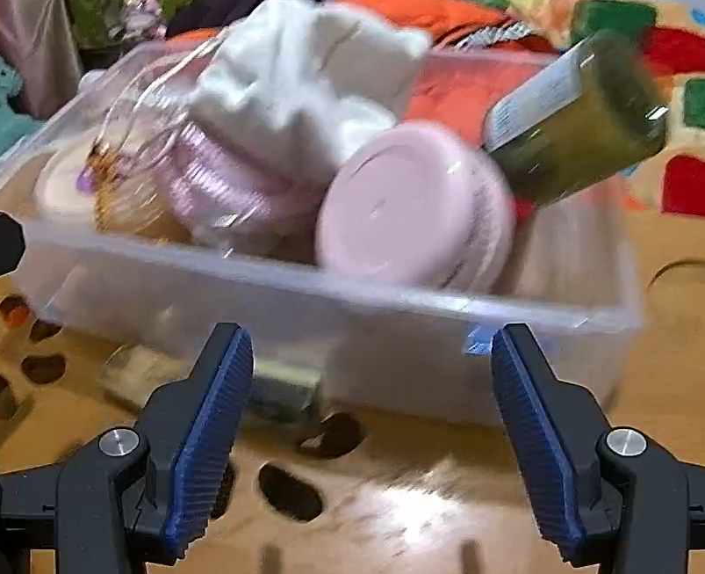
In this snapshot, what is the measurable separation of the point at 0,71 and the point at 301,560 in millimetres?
1920

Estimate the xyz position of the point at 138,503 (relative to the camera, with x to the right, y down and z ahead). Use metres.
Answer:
(-0.031, 0.032, 0.070)

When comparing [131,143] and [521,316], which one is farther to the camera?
[131,143]

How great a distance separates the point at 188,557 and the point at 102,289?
10.3cm

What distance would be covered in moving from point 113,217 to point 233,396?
0.122 metres

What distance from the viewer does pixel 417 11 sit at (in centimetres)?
39.7

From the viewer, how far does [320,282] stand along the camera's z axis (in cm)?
15.0

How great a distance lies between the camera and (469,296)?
14.0 centimetres

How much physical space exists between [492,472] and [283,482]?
0.074 m

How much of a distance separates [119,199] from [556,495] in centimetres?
18.0

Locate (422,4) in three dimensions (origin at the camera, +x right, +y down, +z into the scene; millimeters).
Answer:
(58, -230, 402)

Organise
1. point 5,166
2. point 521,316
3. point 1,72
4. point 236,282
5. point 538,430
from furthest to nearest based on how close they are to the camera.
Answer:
1. point 1,72
2. point 5,166
3. point 236,282
4. point 521,316
5. point 538,430

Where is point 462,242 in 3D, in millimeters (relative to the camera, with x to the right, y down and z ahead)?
(30, -12, 145)

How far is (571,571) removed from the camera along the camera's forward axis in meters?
0.156

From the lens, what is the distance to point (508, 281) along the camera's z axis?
0.234 metres

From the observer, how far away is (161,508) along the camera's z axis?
0.070 metres

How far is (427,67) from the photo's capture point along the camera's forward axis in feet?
0.814

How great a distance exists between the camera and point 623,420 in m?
0.192

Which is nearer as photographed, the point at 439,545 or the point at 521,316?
the point at 521,316

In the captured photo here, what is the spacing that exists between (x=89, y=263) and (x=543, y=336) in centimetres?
15.0

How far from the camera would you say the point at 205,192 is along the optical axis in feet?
0.603

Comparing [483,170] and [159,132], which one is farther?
[159,132]

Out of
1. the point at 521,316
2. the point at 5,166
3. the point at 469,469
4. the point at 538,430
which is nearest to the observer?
the point at 538,430
